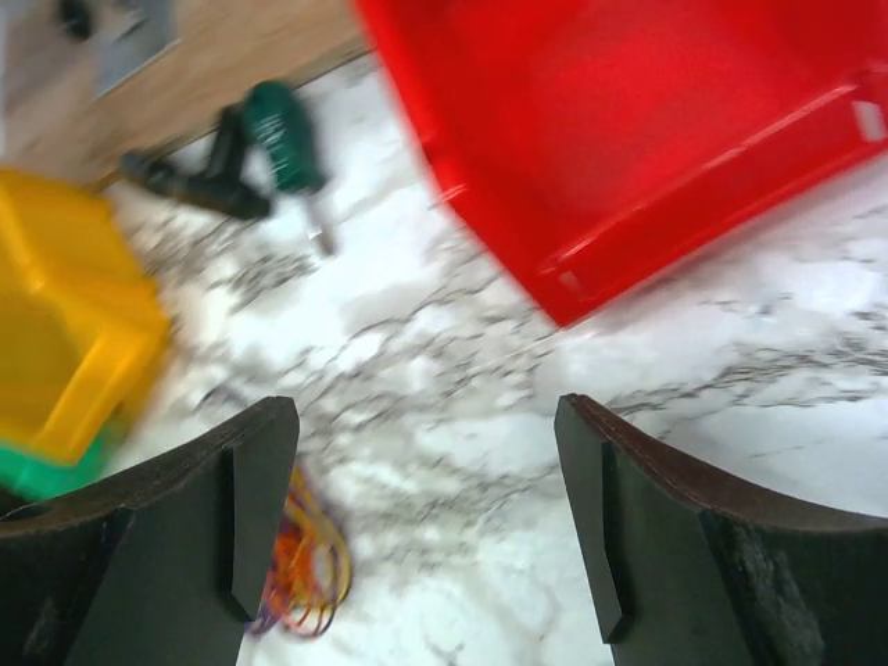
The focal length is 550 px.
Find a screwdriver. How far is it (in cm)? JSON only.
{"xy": [279, 125], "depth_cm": 27.5}
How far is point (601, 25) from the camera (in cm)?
21.7
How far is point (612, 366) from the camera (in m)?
0.210
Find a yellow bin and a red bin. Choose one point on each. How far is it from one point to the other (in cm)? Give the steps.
Yellow bin: pixel (57, 401), depth ≈ 36.9 cm
Red bin: pixel (600, 135), depth ≈ 21.5 cm
Gap across the image ≈ 35.1 cm
Depth gap = 36.9 - 21.5 = 15.4 cm
Distance = √(gap across the image² + depth gap²) = √(35.1² + 15.4²) = 38.3 cm
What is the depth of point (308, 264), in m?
0.297
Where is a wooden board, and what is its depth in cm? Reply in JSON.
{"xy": [70, 135], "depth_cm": 42.3}
